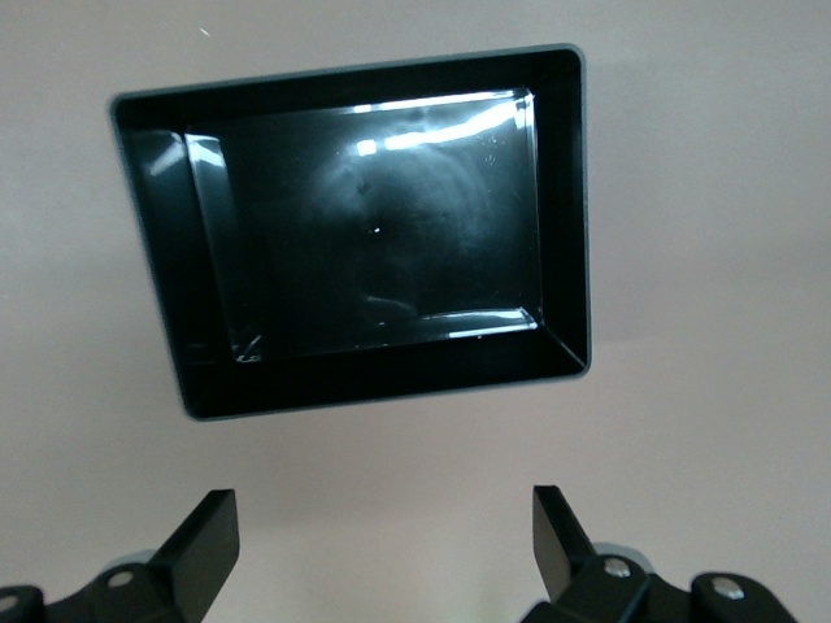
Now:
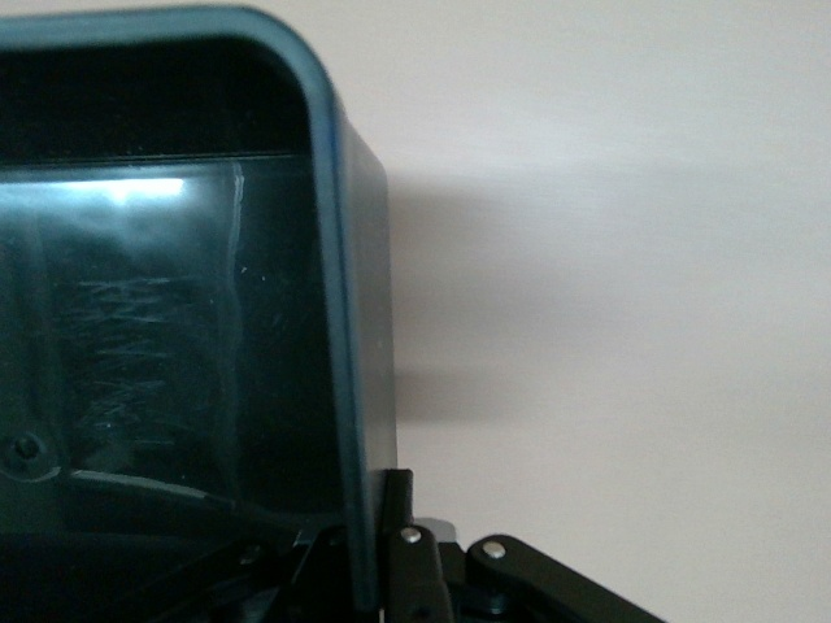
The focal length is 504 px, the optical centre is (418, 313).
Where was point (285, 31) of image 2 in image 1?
moved
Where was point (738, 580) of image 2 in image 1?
[617, 272]
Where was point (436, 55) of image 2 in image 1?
out of view
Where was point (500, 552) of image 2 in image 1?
on the gripper
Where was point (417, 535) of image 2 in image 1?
on the gripper
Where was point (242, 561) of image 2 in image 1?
on the gripper
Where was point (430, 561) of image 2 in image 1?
on the gripper
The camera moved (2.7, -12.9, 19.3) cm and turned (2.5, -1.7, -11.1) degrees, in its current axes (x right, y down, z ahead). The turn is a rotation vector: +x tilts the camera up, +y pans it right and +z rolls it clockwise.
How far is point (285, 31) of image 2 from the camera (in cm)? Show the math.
Same point in image 1: it moved, so can't triangulate
Depth ≈ 6.8 cm
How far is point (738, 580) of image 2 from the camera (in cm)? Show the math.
Same point in image 1: (617, 272)
Lens distortion: small
Without the rotation = (617, 272) rotated by (-2.5, 1.7, 11.1) degrees = (636, 335)
Disparity in y = 335 - 580 = -245 px
Pixels from centre = 335 - 313 = 22 px
Depth = (focal length * move down - pixels from centre * move ahead) / disparity = (504 * (-12.9) - 22 * 19.3) / (-245) = (-6501.6 - 424.6) / (-245) = -6926.2 / (-245) = 28.3 cm
